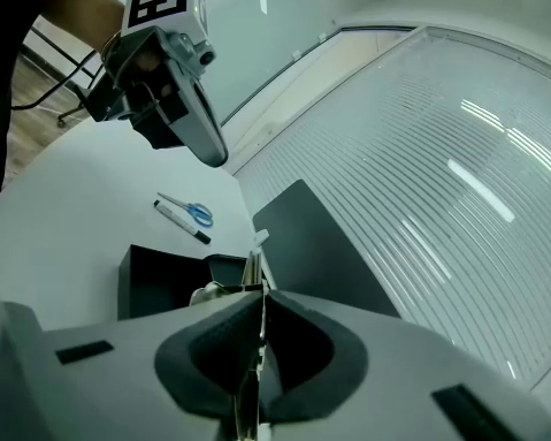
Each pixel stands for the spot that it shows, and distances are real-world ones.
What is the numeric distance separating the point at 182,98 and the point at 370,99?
0.803m

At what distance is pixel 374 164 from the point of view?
50.3cm

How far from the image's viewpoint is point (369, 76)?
2.105 feet

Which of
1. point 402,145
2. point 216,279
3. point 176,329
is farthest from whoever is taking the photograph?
point 402,145

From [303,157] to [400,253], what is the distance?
49.9cm

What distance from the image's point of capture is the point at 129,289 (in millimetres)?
140

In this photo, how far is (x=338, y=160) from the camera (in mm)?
583

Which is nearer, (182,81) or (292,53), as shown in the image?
(182,81)

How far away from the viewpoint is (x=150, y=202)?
302 millimetres

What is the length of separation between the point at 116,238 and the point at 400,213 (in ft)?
2.006

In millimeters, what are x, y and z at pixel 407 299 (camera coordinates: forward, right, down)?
(330, 302, 185)

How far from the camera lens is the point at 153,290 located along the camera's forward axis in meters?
0.209

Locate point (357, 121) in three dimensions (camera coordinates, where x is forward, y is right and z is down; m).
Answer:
(0.596, 0.332, -0.389)

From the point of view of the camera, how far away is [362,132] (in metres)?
0.565

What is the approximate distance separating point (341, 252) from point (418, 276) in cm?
19.5

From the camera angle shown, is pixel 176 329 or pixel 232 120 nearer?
pixel 176 329

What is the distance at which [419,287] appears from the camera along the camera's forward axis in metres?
0.326

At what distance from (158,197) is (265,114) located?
73.04 inches

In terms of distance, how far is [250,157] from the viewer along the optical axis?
2.928 feet

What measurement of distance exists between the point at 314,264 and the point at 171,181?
43.5 centimetres

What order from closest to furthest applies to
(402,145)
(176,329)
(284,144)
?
(176,329), (402,145), (284,144)

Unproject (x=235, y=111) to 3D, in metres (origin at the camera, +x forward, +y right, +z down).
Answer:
(1.461, -0.383, -1.056)
